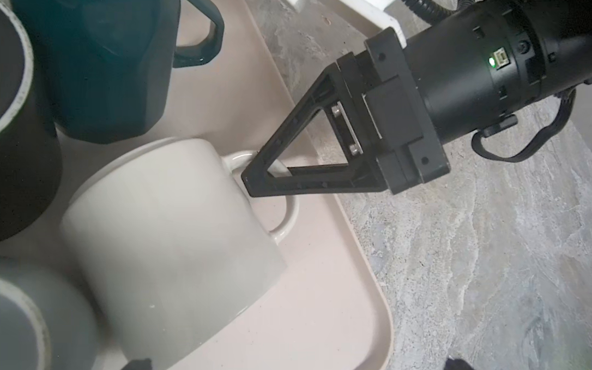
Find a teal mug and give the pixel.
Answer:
(91, 6)

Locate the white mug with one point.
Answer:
[165,249]

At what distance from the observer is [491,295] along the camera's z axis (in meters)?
0.332

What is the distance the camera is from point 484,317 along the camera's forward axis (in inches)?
12.65

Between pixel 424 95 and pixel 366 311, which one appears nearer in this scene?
pixel 424 95

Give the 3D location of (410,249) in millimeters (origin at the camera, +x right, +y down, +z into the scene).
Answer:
(96, 50, 308)

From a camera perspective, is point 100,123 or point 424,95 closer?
point 424,95

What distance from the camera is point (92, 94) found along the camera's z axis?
7.14 inches

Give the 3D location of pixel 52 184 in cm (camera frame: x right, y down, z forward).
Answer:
(-13.0, -0.1, 19.8)

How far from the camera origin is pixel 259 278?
17.0cm

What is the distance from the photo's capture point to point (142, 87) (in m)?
0.192

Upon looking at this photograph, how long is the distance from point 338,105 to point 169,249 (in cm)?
10.4

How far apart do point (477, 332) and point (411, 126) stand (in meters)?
0.228

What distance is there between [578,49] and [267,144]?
0.154m

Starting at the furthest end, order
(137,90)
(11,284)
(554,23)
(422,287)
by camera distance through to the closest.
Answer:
(422,287) → (137,90) → (554,23) → (11,284)

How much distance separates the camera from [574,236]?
41.5cm

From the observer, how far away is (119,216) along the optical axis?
156 mm

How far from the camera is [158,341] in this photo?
160mm

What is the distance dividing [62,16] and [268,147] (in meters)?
0.109
